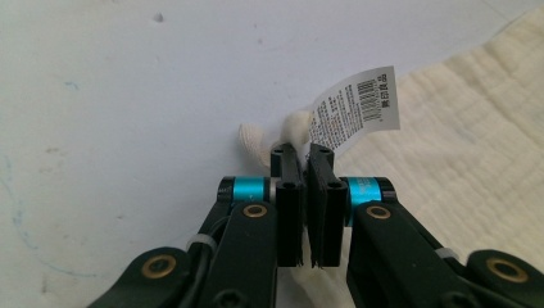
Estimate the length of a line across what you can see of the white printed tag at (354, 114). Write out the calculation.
Real size ~ 2.4 cm
Edge pixels: (340, 82), (363, 133)
Size in the image = sqrt((363 - 340)**2 + (133 - 82)**2) = 56 px
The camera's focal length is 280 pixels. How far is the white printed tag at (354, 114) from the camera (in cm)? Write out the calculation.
Depth = focal length * real size / size in the image = 280 * 2.4 / 56 = 12.0 cm
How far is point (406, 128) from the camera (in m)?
0.14
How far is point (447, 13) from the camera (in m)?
0.18
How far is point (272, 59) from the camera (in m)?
0.15
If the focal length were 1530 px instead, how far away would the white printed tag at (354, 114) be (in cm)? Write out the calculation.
Depth = focal length * real size / size in the image = 1530 * 2.4 / 56 = 65.6 cm
